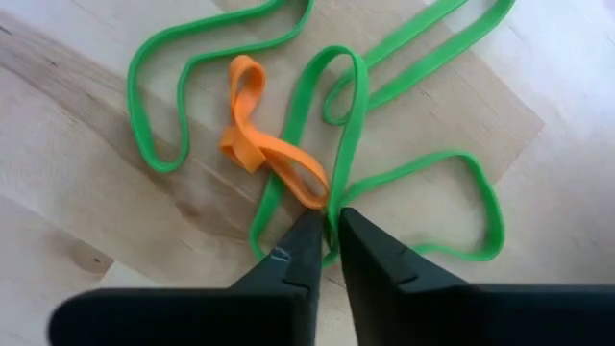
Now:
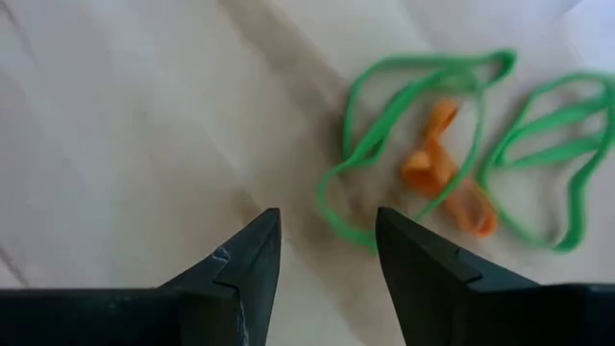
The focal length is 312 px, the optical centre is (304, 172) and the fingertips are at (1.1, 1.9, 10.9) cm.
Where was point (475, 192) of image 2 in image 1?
[308, 165]
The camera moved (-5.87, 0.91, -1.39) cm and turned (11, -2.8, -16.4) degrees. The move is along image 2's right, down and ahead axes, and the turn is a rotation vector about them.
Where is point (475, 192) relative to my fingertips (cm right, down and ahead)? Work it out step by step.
Same point in image 1: (308, 165)
Lens distortion: small
With the camera's turn undone = (308, 165) rotated by (-11, 2.8, 16.4) degrees = (316, 228)
Disparity in x = 316 - 475 = -159 px
Pixels from centre = 316 - 304 = 12 px
Depth = (focal length * move right - pixels from centre * move ahead) / disparity = (312 * (-5.87) - 12 * (-1.39)) / (-159) = (-1831.44 - (-16.68)) / (-159) = -1814.76 / (-159) = 11.4 cm
Right of the camera = (x - centre x) * depth / focal length = (475 - 304) * 11.4 / 312 = 6.2 cm
Down from the camera = (y - centre y) * depth / focal length = (192 - 172) * 11.4 / 312 = 0.7 cm
From the fingertips = (right, down, depth) - fingertips = (6.2, 0.7, 11.4) - (1.1, 1.9, 10.9) = (5.1, -1.2, 0.5) cm
Would closing now pinch that exact spot? no
